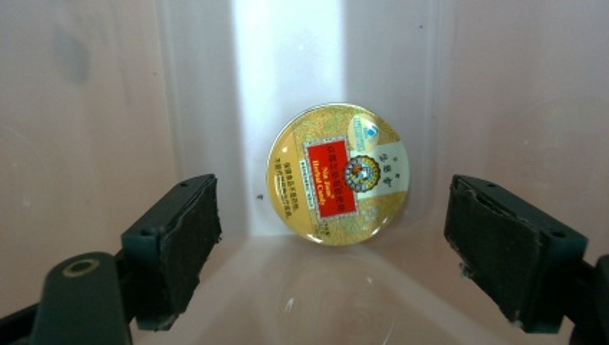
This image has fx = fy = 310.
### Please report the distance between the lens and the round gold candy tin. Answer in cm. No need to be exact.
15 centimeters

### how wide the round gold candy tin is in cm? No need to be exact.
7 centimeters

